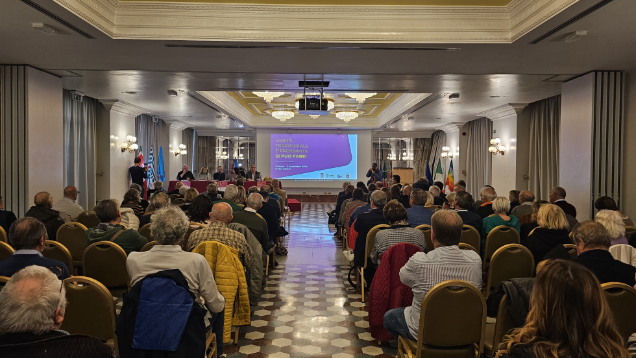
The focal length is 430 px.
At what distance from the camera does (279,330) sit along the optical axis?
402 centimetres

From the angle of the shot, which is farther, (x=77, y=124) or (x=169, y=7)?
(x=77, y=124)

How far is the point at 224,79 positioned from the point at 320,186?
1112 cm

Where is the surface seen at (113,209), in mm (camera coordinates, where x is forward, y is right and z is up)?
(3832, -1814, -274)

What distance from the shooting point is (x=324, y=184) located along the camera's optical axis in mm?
18688

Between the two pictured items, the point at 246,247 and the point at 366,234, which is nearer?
the point at 246,247

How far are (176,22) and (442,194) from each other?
20.2ft

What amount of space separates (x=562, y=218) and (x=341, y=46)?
330 cm

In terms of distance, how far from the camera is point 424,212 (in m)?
5.13

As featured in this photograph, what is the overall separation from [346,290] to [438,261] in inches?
113

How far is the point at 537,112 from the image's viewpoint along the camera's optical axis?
11.1 meters

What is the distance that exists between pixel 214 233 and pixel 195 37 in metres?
2.98

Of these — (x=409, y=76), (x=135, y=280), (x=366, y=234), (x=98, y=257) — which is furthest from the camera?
(x=409, y=76)

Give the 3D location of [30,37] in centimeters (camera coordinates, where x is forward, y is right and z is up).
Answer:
(533, -356, 175)

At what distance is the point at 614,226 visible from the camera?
350cm

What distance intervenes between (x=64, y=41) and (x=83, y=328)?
4424mm

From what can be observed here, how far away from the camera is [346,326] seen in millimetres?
4141

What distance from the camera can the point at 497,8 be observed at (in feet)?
17.3

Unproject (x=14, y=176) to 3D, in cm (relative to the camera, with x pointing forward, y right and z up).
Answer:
(673, -473, 4)

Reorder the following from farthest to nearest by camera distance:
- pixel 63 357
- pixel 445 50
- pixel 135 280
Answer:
1. pixel 445 50
2. pixel 135 280
3. pixel 63 357

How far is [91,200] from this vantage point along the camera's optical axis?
11.0 meters

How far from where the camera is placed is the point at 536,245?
3.77 meters

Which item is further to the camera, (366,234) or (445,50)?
(445,50)
